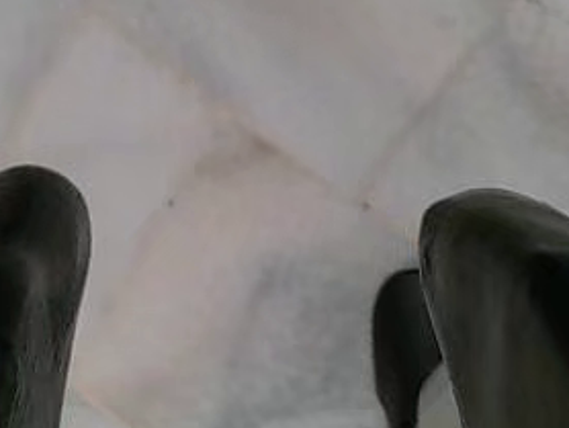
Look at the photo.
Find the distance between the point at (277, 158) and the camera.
63.9cm
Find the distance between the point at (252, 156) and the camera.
64.1cm
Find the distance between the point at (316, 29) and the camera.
64.0cm
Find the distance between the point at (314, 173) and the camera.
63.8cm
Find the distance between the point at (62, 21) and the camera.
65.3cm
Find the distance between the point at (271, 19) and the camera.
64.2cm
